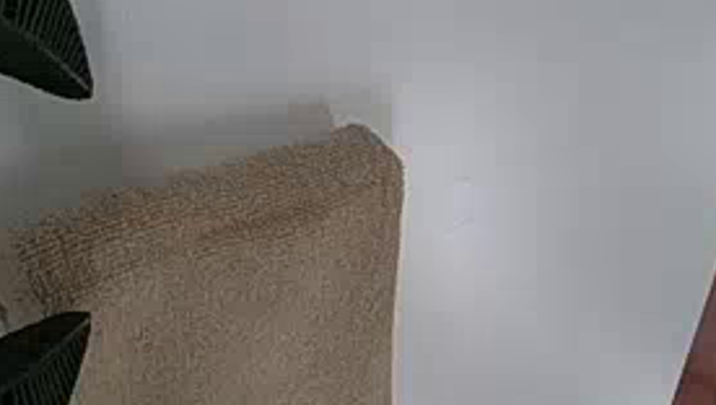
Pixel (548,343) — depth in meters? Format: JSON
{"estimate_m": 0.416}
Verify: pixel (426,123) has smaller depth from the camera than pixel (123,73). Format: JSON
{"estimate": false}
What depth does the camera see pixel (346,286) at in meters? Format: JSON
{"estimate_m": 0.250}
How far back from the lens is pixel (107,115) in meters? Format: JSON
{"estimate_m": 0.198}
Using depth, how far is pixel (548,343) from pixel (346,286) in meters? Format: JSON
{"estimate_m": 0.226}
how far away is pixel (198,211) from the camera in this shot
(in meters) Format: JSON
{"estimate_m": 0.200}
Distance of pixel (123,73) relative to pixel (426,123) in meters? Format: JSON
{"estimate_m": 0.143}
